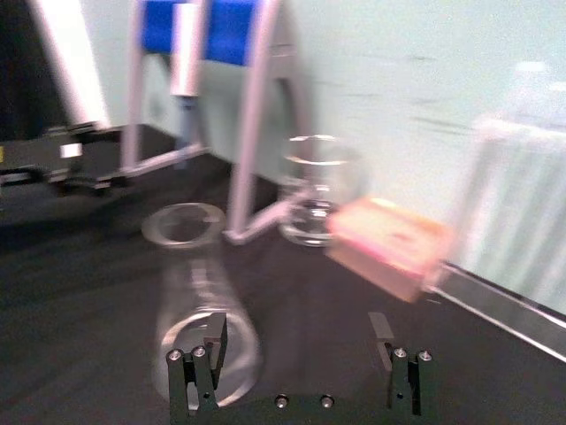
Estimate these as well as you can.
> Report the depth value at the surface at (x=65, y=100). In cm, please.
Roughly 98.0 cm
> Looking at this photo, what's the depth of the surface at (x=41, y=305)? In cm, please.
Roughly 35.6 cm
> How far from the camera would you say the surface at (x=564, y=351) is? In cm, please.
Roughly 31.2 cm
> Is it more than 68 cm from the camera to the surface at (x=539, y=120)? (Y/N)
N
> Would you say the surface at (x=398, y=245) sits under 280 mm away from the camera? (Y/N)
N
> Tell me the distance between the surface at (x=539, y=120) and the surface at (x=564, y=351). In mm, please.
Roughly 208 mm
